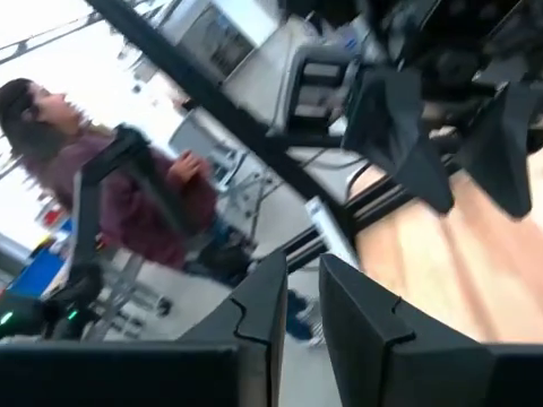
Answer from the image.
Query: The spot at pixel (227, 33): how much farther than the spot at pixel (37, 34) (centimeters)?
Result: 140
Query: The spot at pixel (438, 239): how much farther than the spot at pixel (441, 188) (centimeters)?
Result: 32
Query: The spot at pixel (143, 302): how much farther than the spot at pixel (510, 176) (centimeters)?
Result: 314
Query: What's the depth of the spot at pixel (113, 286) in this frame (centimeters)?
Result: 324
Query: How much is the distance from the spot at pixel (510, 176) to the spot at pixel (143, 302) (centimeters)?
Result: 353
